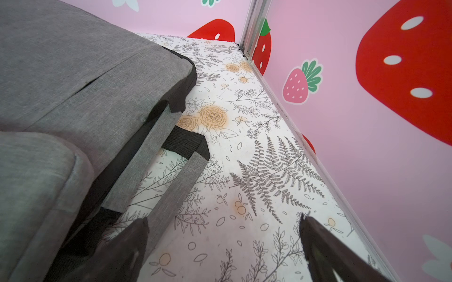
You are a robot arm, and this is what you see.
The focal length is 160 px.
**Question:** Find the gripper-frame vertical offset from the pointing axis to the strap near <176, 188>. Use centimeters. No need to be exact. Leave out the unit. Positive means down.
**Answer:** 2

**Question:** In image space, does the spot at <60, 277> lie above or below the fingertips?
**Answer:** below

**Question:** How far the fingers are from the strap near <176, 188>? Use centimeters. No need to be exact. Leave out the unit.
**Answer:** 7

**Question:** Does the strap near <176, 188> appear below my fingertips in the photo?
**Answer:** no

